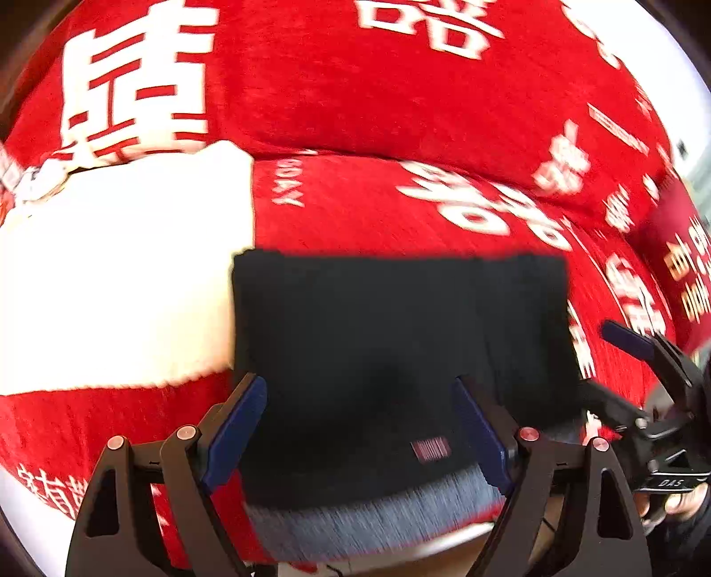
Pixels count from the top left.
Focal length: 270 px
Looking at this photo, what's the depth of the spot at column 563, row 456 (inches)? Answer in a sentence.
Its depth is about 2.1 in.
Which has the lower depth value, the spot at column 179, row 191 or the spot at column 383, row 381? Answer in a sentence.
It looks like the spot at column 383, row 381 is nearer.
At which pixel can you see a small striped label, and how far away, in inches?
column 430, row 449, 5.6 in
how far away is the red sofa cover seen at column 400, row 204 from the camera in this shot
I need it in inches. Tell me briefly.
Estimated at 13.5 in.
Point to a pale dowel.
I don't see any pale dowel in this image.
